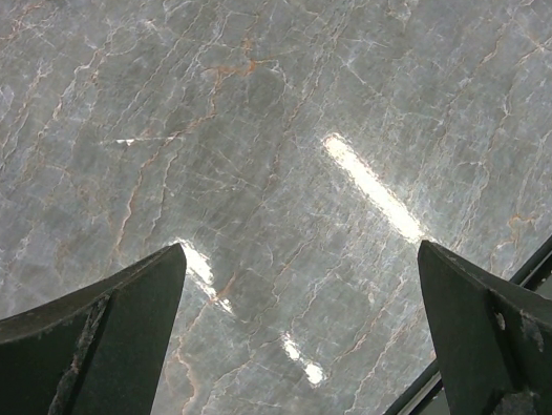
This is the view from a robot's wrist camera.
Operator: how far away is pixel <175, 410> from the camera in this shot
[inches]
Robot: 13.4 inches
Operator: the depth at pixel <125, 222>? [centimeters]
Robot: 32.8 centimeters
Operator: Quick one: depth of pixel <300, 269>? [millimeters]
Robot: 345 millimeters
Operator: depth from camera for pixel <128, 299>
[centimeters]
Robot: 10.6 centimeters
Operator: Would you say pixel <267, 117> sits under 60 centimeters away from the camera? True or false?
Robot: true
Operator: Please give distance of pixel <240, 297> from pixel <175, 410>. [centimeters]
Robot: 10.5 centimeters
